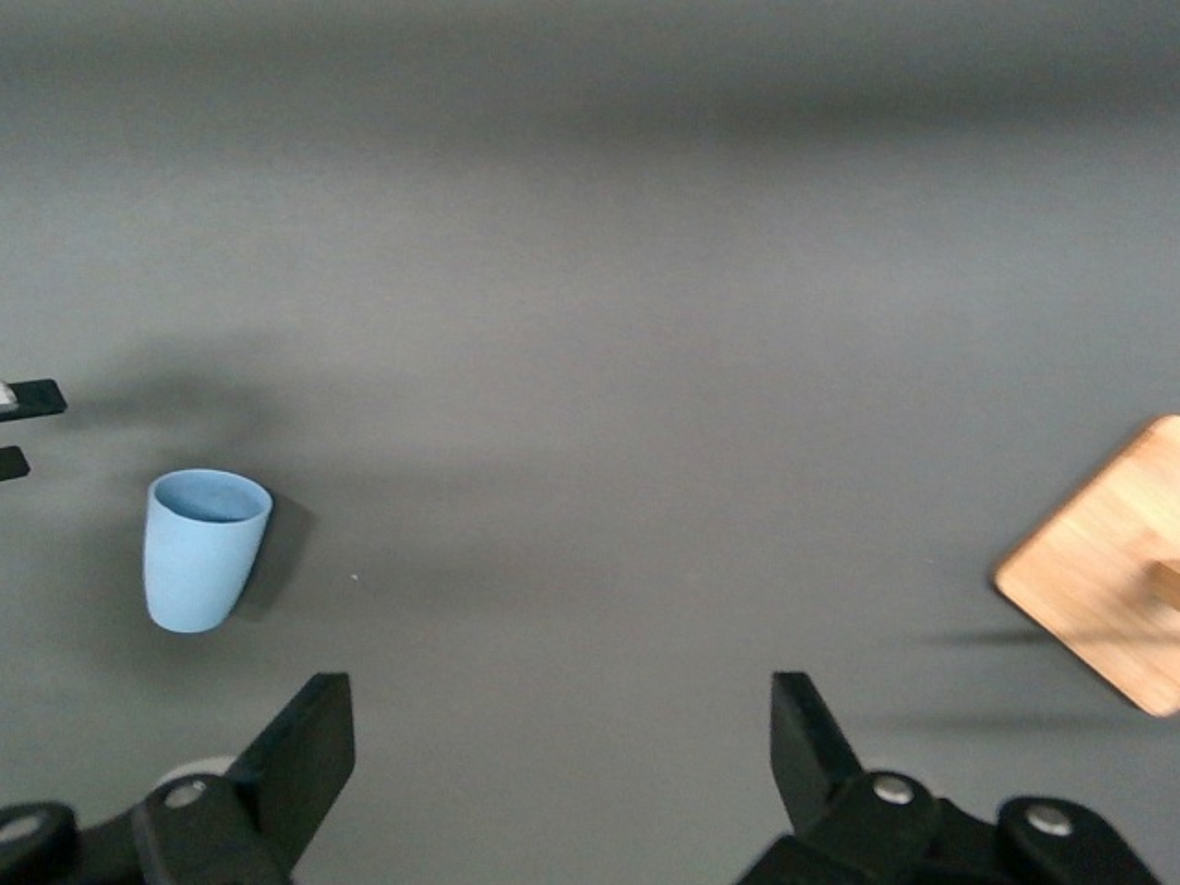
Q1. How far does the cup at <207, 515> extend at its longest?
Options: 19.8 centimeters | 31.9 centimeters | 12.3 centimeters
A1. 12.3 centimeters

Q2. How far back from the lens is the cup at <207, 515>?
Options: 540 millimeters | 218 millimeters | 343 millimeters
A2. 540 millimeters

